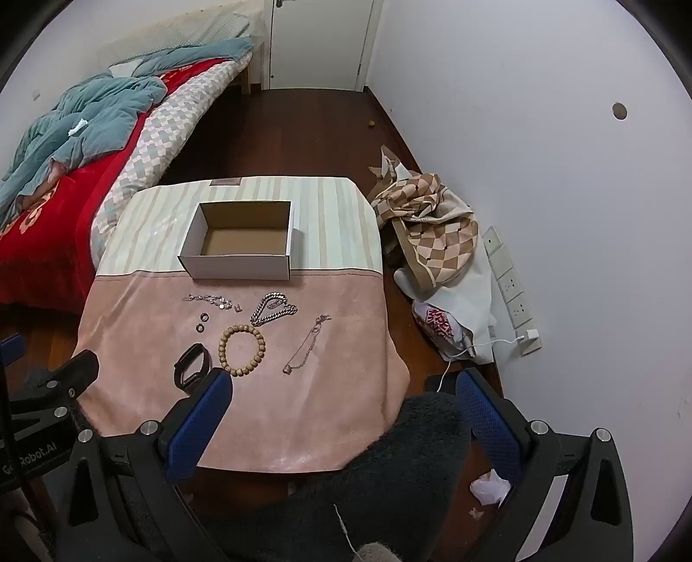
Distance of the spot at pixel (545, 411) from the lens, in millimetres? 551 millimetres
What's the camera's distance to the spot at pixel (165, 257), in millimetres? 414 millimetres
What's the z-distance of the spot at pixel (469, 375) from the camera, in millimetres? 97 millimetres
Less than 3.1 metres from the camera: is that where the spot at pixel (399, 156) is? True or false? true
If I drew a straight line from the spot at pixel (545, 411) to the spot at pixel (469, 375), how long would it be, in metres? 0.760 metres
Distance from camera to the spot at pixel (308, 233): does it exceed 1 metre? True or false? false
